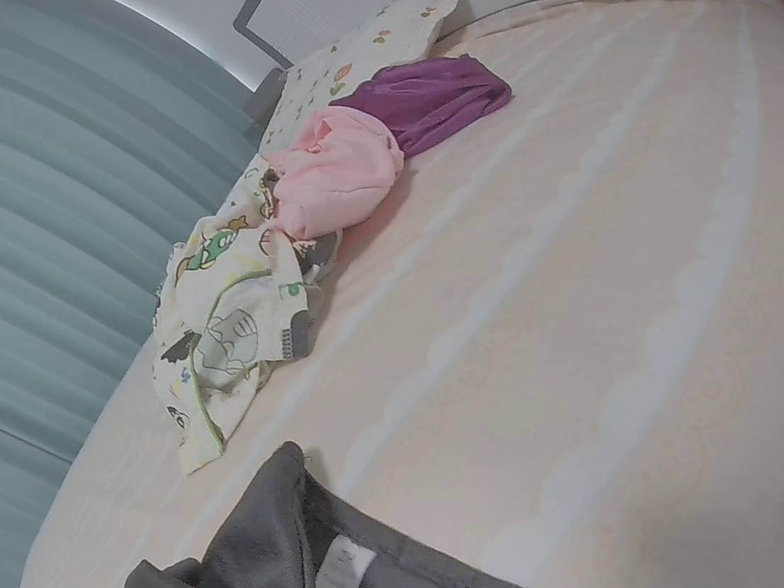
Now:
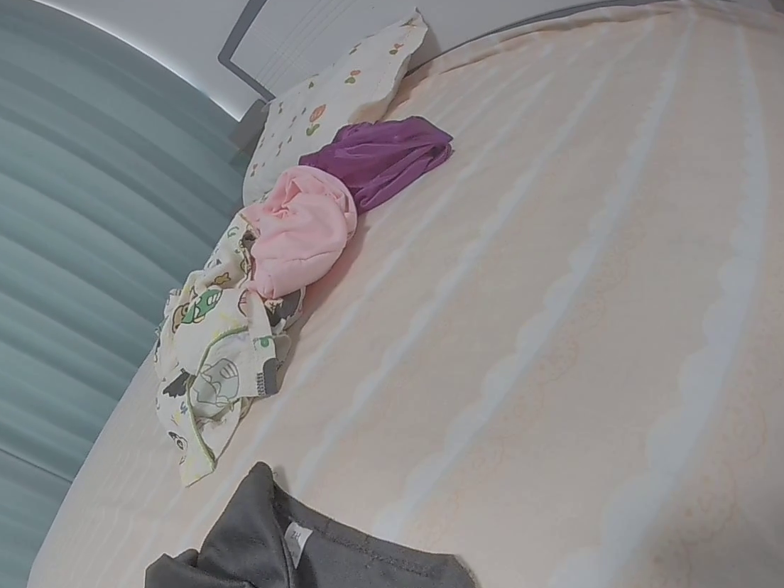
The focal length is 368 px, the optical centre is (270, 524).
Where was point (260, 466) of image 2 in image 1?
[287, 447]
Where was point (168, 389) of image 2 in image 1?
[167, 354]
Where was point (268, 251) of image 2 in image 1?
[296, 187]
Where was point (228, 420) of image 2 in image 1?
[242, 390]
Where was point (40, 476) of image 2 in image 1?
[44, 459]
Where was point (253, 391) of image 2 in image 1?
[277, 354]
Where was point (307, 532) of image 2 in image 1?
[367, 553]
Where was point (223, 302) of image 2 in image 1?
[239, 242]
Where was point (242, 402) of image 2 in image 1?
[261, 368]
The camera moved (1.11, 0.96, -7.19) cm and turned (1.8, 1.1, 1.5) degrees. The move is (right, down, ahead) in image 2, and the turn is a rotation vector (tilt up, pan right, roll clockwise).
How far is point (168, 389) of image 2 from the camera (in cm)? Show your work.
Same point in image 1: (167, 354)
Lens distortion: too large to triangulate
Estimated depth: about 35.0 cm
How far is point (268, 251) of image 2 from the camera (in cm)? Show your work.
Same point in image 1: (296, 187)
Lens distortion: too large to triangulate
Estimated depth: about 29.9 cm
